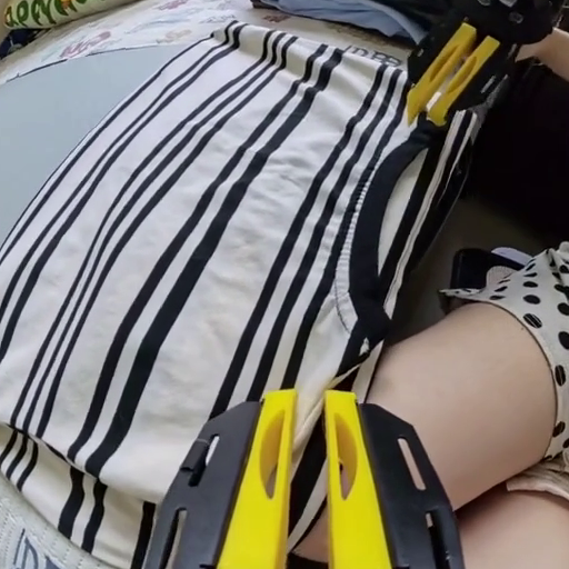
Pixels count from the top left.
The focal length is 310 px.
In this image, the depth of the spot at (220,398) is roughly 19.4cm.
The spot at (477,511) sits 20.8cm from the camera.
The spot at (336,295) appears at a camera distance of 22.0cm.
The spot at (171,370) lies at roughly 20.4cm from the camera.
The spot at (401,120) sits 31.3cm from the camera.
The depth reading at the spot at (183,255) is 24.4cm.
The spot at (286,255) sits 23.7cm from the camera.
